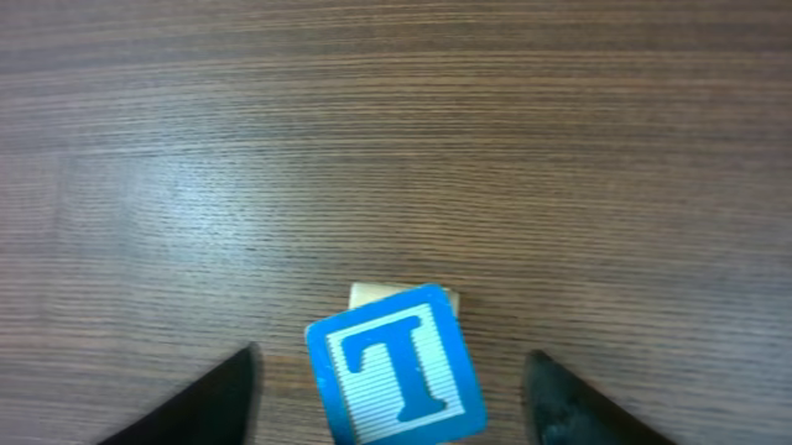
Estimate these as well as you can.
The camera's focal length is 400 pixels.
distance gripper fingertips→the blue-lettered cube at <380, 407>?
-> 2.3 cm
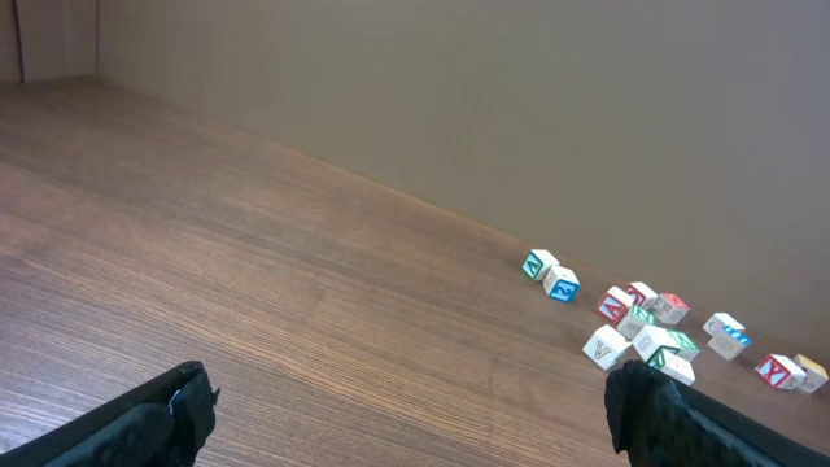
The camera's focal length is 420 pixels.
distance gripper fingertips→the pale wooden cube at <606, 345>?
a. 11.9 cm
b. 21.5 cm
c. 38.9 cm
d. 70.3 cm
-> c
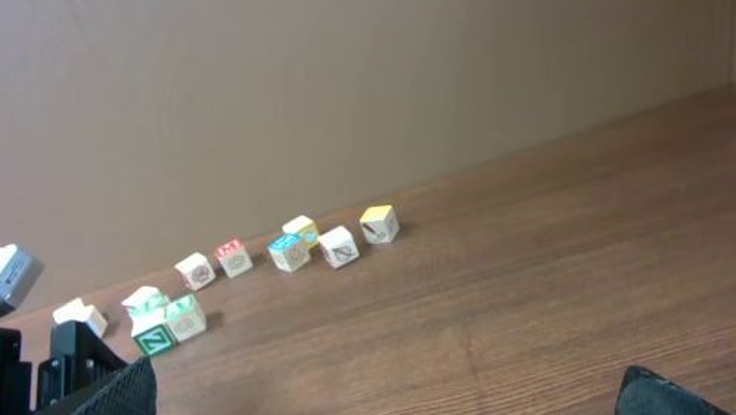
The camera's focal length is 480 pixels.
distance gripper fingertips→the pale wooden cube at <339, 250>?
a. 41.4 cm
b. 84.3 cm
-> a
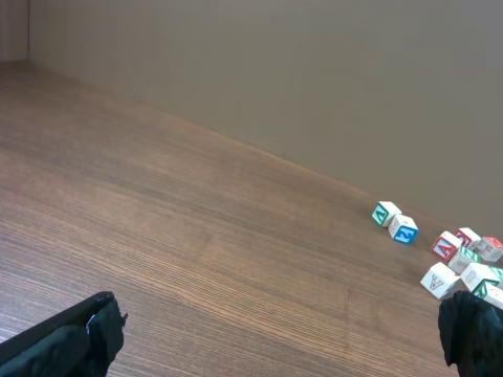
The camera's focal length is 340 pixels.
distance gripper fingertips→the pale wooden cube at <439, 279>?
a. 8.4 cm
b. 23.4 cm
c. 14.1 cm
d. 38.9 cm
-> d
